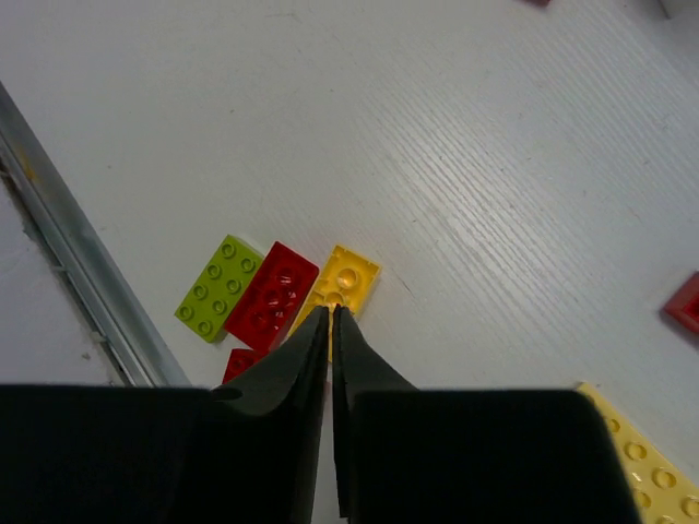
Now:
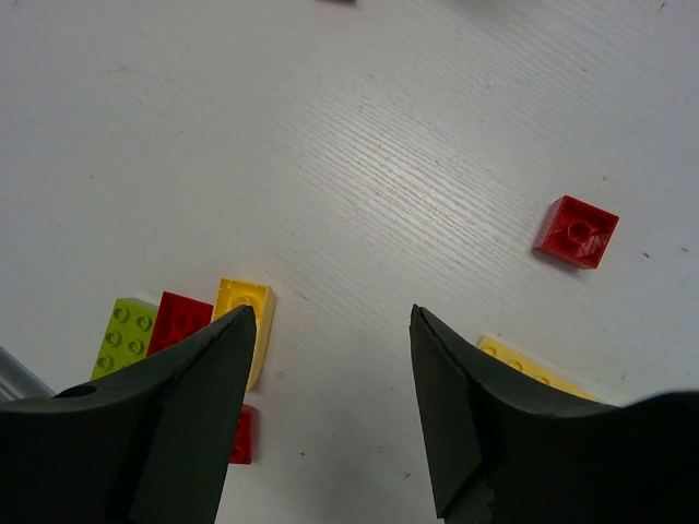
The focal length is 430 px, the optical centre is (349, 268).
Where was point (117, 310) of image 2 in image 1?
[225, 246]
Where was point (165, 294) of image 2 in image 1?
[276, 244]
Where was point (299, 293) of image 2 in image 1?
[403, 281]
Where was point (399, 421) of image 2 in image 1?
hidden
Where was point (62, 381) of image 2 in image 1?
[153, 297]
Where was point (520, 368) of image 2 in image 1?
[616, 427]
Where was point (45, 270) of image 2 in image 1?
[165, 187]
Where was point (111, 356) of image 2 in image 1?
[208, 287]
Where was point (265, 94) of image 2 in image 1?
[426, 76]
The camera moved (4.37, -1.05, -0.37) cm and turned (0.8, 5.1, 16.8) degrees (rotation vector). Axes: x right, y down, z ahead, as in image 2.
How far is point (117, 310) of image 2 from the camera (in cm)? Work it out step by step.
Match in image 1: (225, 246)
Lens distortion: small
With the camera's turn undone = (225, 246) rotated by (-0.8, -5.1, -16.8) degrees = (183, 295)
Parallax in x = 183 - 117 = 66 px
Pixels from centre = 183 - 349 = -166 px
Depth = (focal length × move right - pixels from centre × move ahead) / parallax = (430 × 4.37 - (-166) × (-0.37)) / 66 = (1879.1 - 61.42) / 66 = 1817.68 / 66 = 27.5 cm
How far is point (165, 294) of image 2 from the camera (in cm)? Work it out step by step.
Match in image 1: (276, 244)
Lens distortion: small
With the camera's turn undone = (276, 244) rotated by (-0.8, -5.1, -16.8) degrees = (233, 278)
Parallax in x = 233 - 165 = 68 px
Pixels from centre = 233 - 349 = -116 px
Depth = (focal length × move right - pixels from centre × move ahead) / parallax = (430 × 4.37 - (-116) × (-0.37)) / 68 = (1879.1 - 42.92) / 68 = 1836.18 / 68 = 27.0 cm
